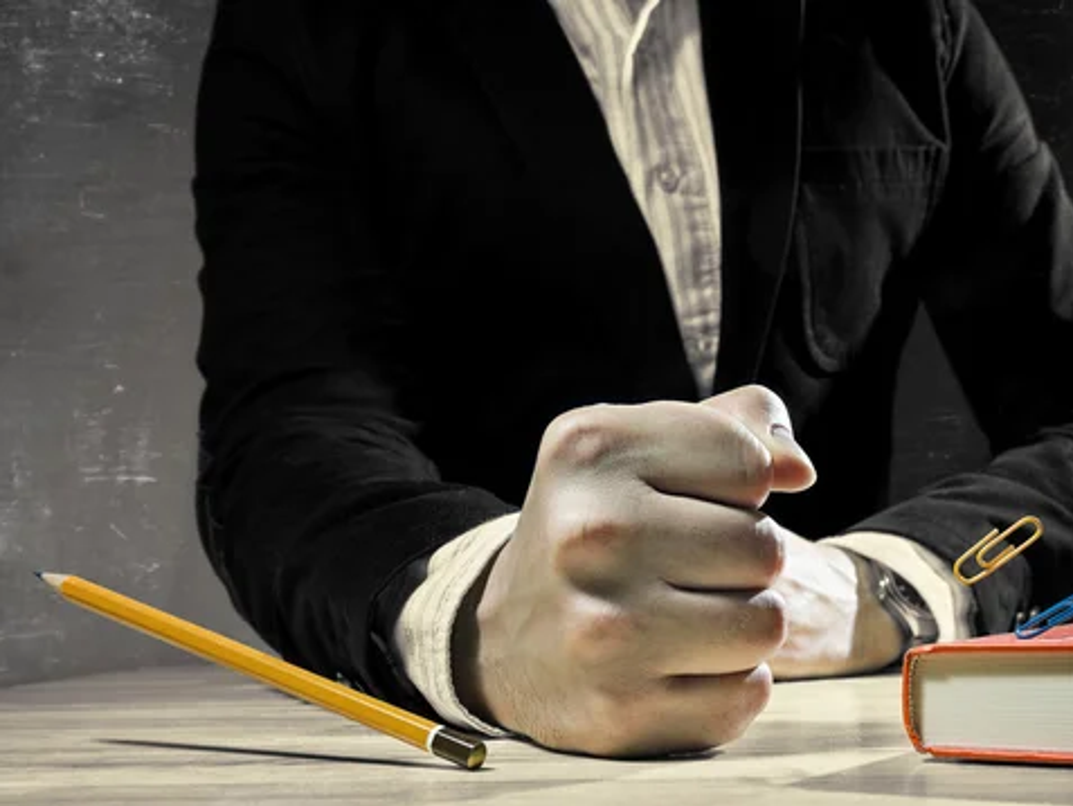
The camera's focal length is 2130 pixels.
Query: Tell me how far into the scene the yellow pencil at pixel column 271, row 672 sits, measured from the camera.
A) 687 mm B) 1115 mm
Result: A)
